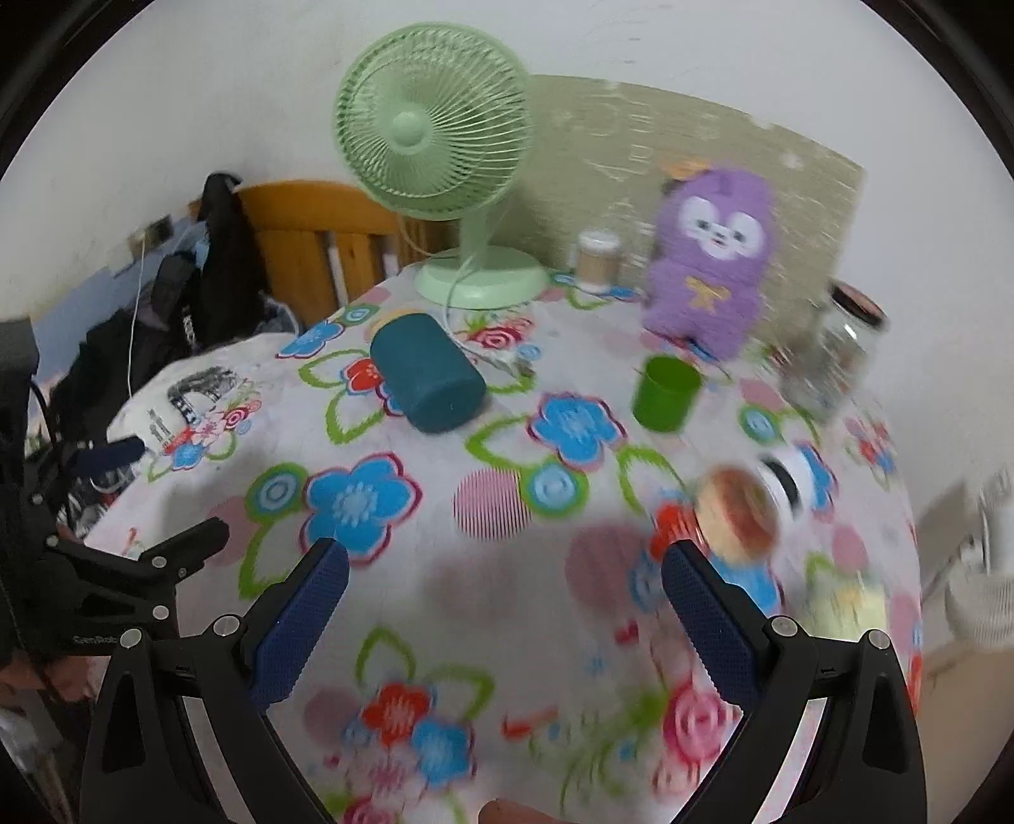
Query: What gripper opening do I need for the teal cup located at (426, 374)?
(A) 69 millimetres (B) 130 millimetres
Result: (A) 69 millimetres
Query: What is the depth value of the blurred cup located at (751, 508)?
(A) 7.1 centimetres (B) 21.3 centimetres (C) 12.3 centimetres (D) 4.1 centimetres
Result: (B) 21.3 centimetres
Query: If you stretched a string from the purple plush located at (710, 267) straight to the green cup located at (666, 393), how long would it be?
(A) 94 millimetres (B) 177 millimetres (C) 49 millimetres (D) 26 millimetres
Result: (B) 177 millimetres
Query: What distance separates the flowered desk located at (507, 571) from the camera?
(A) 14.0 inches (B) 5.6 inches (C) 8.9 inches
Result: (C) 8.9 inches
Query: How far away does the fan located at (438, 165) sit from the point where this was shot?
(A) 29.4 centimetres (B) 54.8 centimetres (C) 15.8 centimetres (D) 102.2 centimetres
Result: (A) 29.4 centimetres
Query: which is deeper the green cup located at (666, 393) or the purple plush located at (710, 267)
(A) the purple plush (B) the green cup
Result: (A) the purple plush
